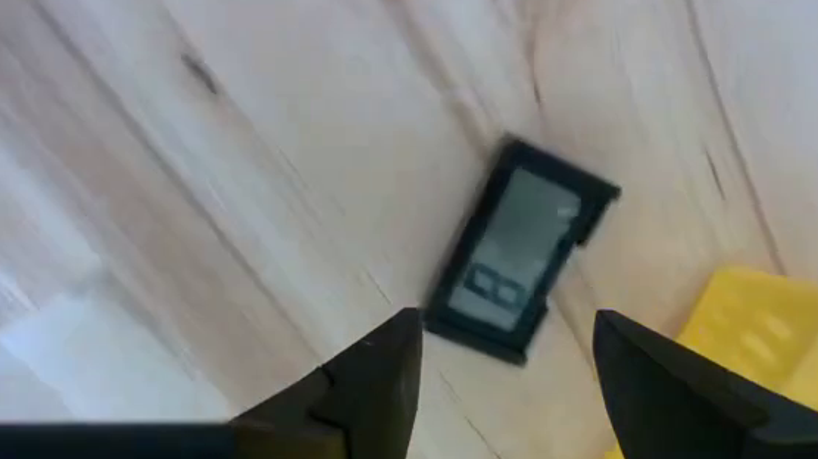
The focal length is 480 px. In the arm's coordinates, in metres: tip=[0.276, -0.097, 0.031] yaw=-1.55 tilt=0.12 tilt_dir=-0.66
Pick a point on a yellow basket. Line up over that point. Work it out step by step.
Yellow basket: at (795, 333)
Going straight down, the gripper lands at: (491, 279)
Error right in the picture ≈ 0.075 m
Error up in the picture ≈ -0.007 m
Picture right, in the arm's axes = (cos(yaw), sin(yaw)) = (cos(-1.55), sin(-1.55)) = (0.021, -1.000)
Picture up, in the arm's axes = (-sin(yaw), cos(yaw)) = (1.000, 0.021)
Move = error right × picture right + error up × picture up = 0.075 × (0.021, -1.000) + (-0.007) × (1.000, 0.021) = (-0.005, -0.075) m
Target = tip + move = (0.276, -0.097) + (-0.005, -0.075) = (0.271, -0.172) m
Length of the move = √((-0.005)² + (-0.075)²) = 0.075 m
Lined up before the move (within 0.02 m)? 0.075 ≥ 0.02, so no
